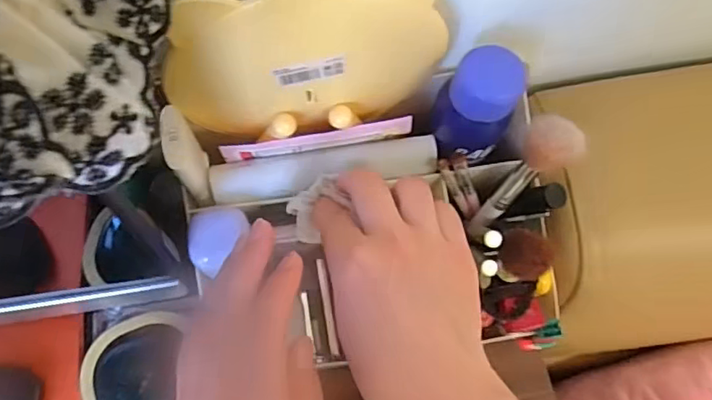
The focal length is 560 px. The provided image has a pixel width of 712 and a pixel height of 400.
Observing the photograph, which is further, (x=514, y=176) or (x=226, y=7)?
(x=514, y=176)

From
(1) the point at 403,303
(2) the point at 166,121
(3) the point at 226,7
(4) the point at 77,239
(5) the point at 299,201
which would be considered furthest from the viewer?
(4) the point at 77,239

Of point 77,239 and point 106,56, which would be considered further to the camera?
point 77,239

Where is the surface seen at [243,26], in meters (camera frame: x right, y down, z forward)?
(-0.051, -0.079, 0.247)

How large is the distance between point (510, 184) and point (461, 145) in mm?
41

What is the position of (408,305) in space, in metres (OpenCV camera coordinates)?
(0.023, 0.048, 0.264)

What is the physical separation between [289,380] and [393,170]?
0.463 ft

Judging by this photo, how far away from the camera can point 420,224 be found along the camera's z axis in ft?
0.937

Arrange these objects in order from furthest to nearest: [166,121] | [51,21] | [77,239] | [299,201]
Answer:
[77,239] > [299,201] > [166,121] > [51,21]

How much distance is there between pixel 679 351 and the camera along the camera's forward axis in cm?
48.8

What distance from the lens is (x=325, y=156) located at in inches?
13.67

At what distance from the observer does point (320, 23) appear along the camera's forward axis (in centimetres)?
25.9

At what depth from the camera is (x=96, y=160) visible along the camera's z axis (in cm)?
13.4

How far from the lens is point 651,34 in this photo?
99.3cm

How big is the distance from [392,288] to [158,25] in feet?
0.523

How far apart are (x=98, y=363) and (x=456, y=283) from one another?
239mm

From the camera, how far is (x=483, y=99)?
302mm

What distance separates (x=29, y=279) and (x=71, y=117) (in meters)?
0.327

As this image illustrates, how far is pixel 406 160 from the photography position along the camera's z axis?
0.351 m

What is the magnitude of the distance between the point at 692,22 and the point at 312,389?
96.9 centimetres

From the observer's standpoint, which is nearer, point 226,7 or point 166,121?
point 226,7

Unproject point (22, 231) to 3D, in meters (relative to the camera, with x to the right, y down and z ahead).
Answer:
(-0.242, 0.023, 0.387)

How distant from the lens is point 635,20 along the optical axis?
1004 millimetres
